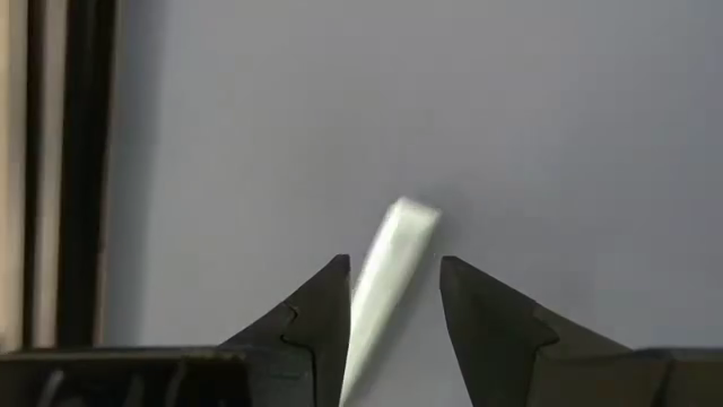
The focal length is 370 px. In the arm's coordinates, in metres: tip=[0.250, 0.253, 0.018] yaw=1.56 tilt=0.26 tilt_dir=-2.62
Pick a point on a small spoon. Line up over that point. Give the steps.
Small spoon: at (384, 271)
Going straight down, the gripper lands at: (400, 255)
Offset right in the image ≈ -0.005 m
Offset up in the image ≈ -0.006 m
Image right, in the arm's axes = (cos(yaw), sin(yaw)) = (cos(1.56), sin(1.56)) = (0.011, 1.000)
Image up, in the arm's axes = (-sin(yaw), cos(yaw)) = (-1.000, 0.011)
Move = offset right · image right + offset up · image up = -0.005 · (0.011, 1.000) + (-0.006) · (-1.000, 0.011) = (0.006, -0.005) m
Goal = tip + move = (0.250, 0.253) + (0.006, -0.005) = (0.256, 0.248) m
Distance to move = √(0.006² + (-0.005)²) = 0.008 m
Already lined up (within 0.02 m)? 0.008 < 0.02, so yes
